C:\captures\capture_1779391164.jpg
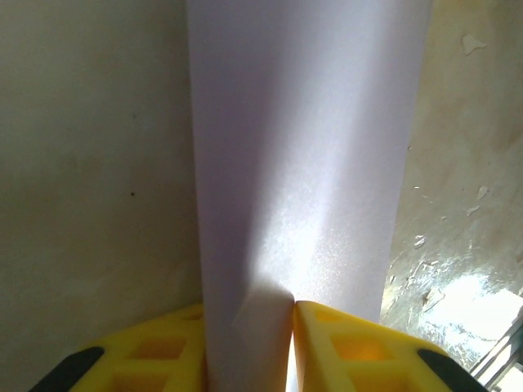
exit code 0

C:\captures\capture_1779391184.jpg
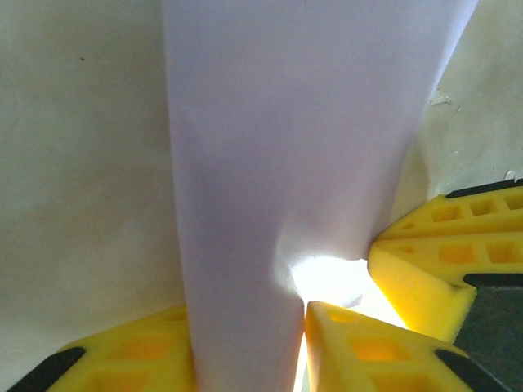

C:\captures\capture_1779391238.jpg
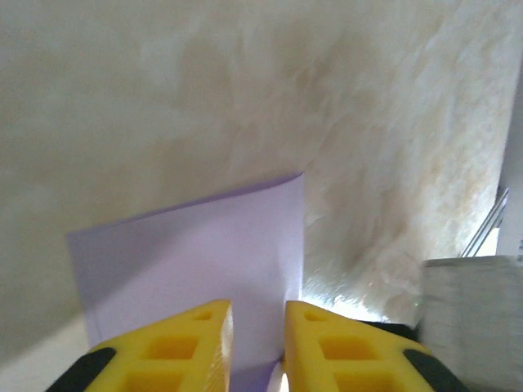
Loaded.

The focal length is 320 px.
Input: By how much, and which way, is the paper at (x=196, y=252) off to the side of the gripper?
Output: 2.3 centimetres to the left.
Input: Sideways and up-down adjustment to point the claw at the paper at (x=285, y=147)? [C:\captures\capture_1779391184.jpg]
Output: 0.7 centimetres to the right, then 4.7 centimetres up.
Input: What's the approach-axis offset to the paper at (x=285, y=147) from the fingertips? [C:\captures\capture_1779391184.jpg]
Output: 1.3 centimetres.
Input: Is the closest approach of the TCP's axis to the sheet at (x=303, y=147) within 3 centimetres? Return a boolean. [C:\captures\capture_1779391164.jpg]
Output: False
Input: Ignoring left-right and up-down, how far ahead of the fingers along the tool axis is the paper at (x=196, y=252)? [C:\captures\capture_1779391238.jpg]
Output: 2.8 centimetres.
